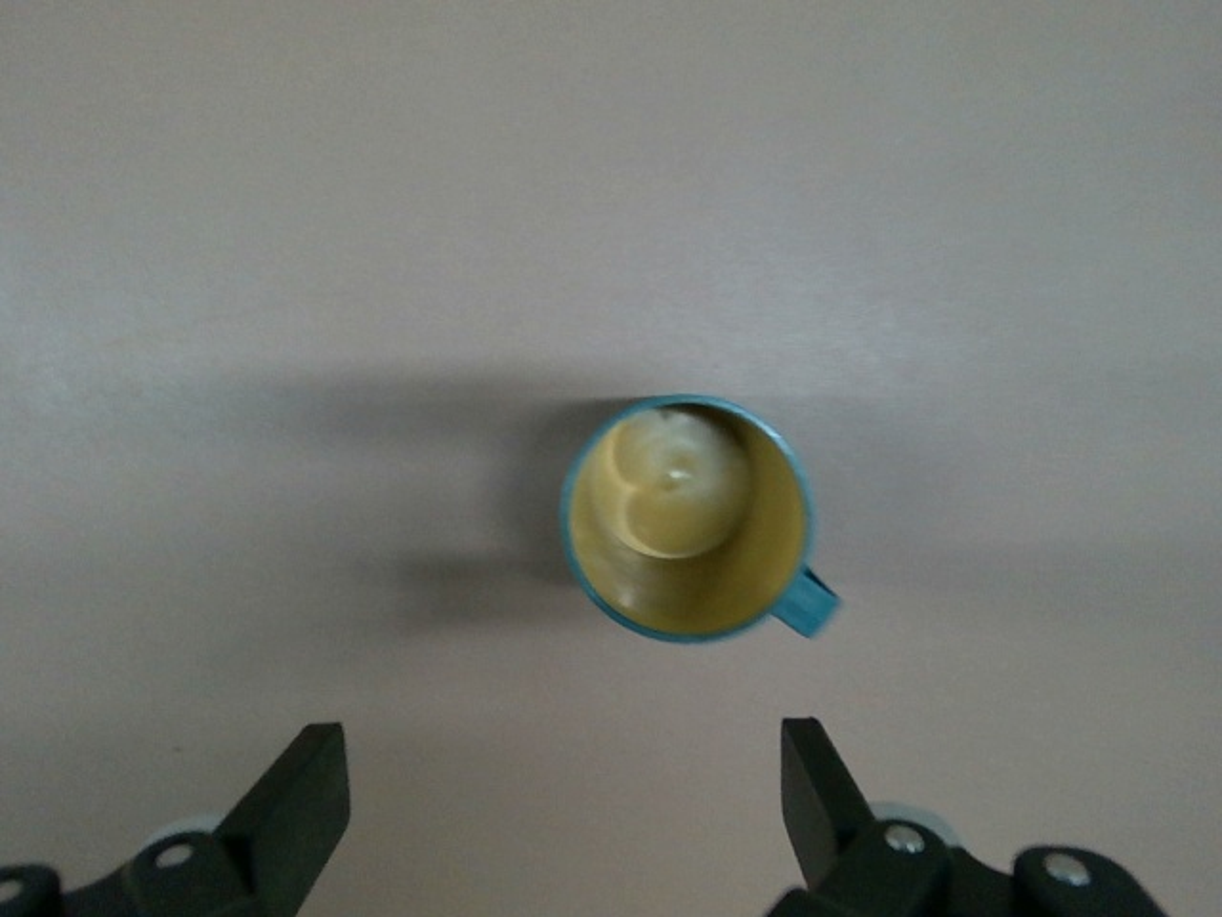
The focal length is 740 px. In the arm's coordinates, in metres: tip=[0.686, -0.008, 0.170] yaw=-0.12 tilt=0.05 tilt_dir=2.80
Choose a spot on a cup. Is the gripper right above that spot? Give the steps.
Cup: at (688, 518)
Spot straight below the gripper: (603, 564)
Offset right in the image: about 0.037 m
Offset up in the image: about 0.016 m
Image right, in the arm's axes = (cos(yaw), sin(yaw)) = (cos(-0.12), sin(-0.12)) = (0.993, -0.120)
Image up, in the arm's axes = (-sin(yaw), cos(yaw)) = (0.120, 0.993)
Move = offset right * image right + offset up * image up = 0.037 * (0.993, -0.120) + 0.016 * (0.120, 0.993) = (0.039, 0.011) m
Goal = tip + move = (0.686, -0.008) + (0.039, 0.011) = (0.725, 0.003) m
Distance to move = sqrt(0.039^2 + 0.011^2) = 0.041 m
Lined up (within 0.02 m)? 0.041 >= 0.02, so no
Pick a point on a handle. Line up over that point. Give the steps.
Handle: at (812, 602)
Spot straight below the gripper: (603, 564)
Offset right in the image: about 0.078 m
Offset up in the image: about -0.003 m
Image right, in the arm's axes = (cos(yaw), sin(yaw)) = (cos(-0.12), sin(-0.12)) = (0.993, -0.120)
Image up, in the arm's axes = (-sin(yaw), cos(yaw)) = (0.120, 0.993)
Move = offset right * image right + offset up * image up = 0.078 * (0.993, -0.120) + (-0.003) * (0.120, 0.993) = (0.077, -0.012) m
Goal = tip + move = (0.686, -0.008) + (0.077, -0.012) = (0.763, -0.020) m
Distance to move = sqrt(0.077^2 + (-0.012)^2) = 0.078 m
Lined up before moving (within 0.02 m)? 0.078 >= 0.02, so no
